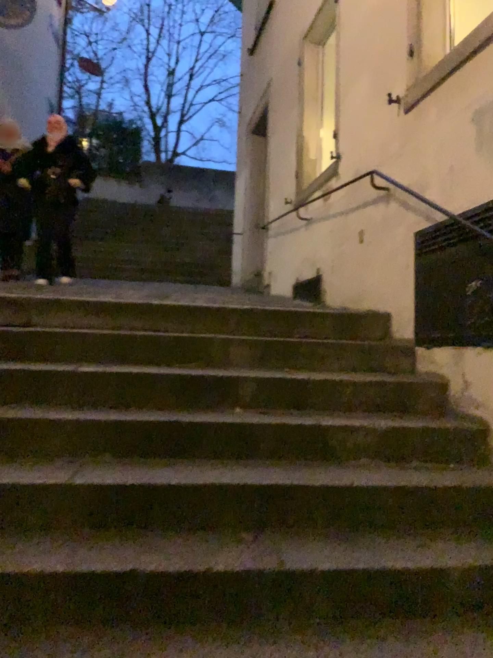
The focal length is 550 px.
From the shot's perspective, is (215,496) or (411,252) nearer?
(215,496)

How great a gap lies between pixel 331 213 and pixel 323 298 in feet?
2.16

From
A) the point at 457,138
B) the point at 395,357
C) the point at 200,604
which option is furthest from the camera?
the point at 395,357

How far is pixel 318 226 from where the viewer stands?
4559 mm

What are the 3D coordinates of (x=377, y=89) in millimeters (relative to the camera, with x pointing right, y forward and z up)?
(843, 3516, 1480)

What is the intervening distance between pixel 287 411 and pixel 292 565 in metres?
0.83

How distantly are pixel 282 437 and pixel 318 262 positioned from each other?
2.50 metres

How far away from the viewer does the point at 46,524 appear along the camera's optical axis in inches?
70.4

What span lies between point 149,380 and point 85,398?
0.30 metres

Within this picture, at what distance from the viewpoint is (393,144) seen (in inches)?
129

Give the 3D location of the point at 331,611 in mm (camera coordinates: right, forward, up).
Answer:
(247, 1583, -833)

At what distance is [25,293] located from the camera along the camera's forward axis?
2959mm

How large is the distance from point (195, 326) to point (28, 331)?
2.81ft

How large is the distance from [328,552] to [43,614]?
0.84 meters

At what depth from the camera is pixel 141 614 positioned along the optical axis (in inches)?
60.4

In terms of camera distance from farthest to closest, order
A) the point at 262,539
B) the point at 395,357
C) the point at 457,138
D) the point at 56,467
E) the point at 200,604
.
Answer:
1. the point at 395,357
2. the point at 457,138
3. the point at 56,467
4. the point at 262,539
5. the point at 200,604

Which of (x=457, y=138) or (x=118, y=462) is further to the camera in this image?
(x=457, y=138)

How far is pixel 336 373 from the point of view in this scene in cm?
266

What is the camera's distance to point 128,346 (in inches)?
109

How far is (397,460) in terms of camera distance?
7.19 ft

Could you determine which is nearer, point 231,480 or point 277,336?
point 231,480

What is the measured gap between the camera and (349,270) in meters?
3.81

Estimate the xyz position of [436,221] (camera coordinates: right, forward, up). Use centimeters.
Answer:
(95, 272, 50)
